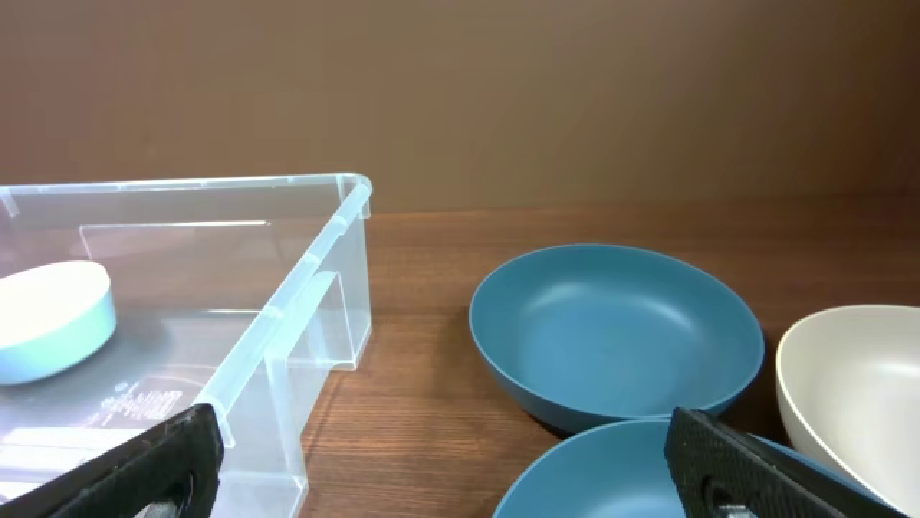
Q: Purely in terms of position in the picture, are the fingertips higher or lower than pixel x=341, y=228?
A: Lower.
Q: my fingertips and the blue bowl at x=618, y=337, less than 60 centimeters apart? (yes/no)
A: Yes.
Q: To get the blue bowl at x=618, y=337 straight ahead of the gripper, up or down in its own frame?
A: Down.
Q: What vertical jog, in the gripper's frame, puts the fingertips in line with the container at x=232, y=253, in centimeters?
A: Down by 9.9 centimeters.
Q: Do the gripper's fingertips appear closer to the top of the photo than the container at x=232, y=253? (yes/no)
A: No.
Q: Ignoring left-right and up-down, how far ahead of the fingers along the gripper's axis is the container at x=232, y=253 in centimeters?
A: About 30.6 centimeters.
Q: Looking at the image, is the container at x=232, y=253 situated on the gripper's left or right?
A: Left.
